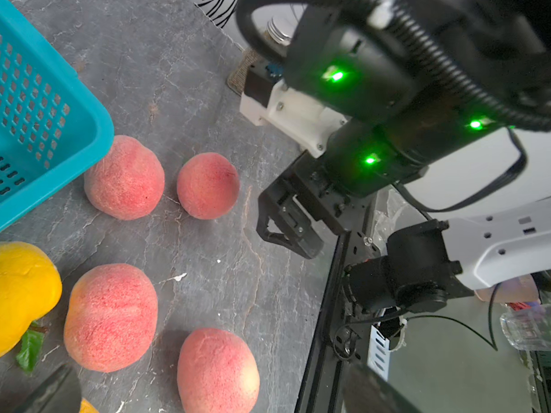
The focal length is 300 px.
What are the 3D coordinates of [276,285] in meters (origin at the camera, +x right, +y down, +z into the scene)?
(-0.003, 0.096, 0.405)

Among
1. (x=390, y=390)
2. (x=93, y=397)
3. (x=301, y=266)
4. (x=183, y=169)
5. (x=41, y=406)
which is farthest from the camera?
(x=301, y=266)

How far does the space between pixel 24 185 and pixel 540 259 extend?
1.601ft

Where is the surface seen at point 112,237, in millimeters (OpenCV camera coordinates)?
(-169, 30, 286)

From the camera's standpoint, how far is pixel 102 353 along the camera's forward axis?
195 millimetres

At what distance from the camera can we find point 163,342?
28.3 centimetres

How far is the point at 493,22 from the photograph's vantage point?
160 mm

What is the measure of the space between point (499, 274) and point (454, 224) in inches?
2.33

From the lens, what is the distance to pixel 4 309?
161 millimetres

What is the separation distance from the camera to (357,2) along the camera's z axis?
13.9 centimetres

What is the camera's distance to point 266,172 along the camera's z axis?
479mm

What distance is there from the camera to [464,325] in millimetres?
659

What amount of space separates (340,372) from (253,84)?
34.8 cm

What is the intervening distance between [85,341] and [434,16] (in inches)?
10.47

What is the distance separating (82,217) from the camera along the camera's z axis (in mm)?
273

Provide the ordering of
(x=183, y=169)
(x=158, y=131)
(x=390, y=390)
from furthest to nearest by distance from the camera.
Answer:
(x=158, y=131)
(x=183, y=169)
(x=390, y=390)

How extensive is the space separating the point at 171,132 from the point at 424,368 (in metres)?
0.512

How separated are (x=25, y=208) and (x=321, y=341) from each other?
371mm

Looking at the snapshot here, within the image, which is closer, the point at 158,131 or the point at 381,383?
the point at 381,383

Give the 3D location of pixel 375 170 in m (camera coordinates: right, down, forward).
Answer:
(0.068, -0.025, 0.237)

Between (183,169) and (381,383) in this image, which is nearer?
(381,383)

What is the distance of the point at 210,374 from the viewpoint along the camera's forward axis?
24.3 cm

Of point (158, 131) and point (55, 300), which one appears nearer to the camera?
point (55, 300)
